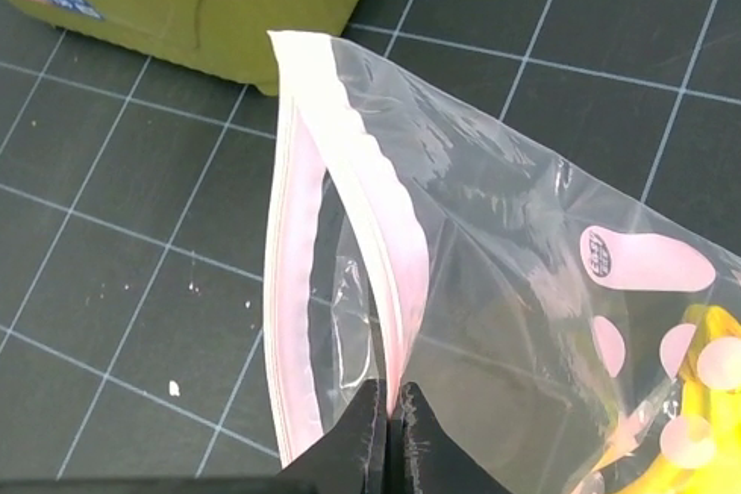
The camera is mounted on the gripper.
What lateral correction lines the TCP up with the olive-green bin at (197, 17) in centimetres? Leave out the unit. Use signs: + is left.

12.4

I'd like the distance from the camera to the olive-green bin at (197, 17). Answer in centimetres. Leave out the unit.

36.4

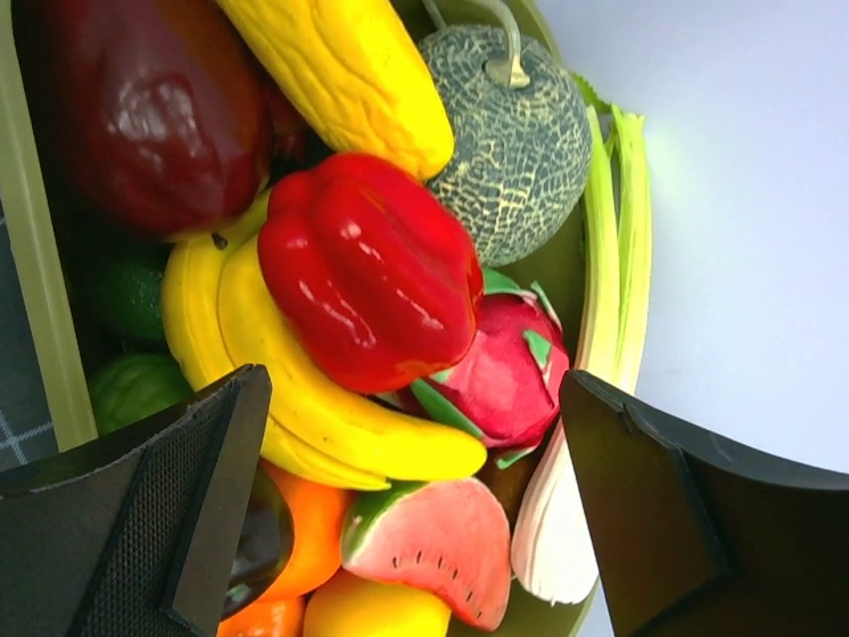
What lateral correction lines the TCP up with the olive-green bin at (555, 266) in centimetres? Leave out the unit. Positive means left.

-8.1

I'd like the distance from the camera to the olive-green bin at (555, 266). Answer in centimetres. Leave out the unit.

30.7

